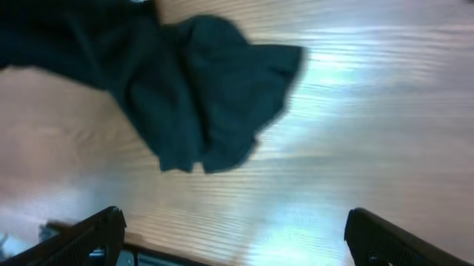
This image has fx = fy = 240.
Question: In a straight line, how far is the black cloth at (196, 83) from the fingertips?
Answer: 307 millimetres

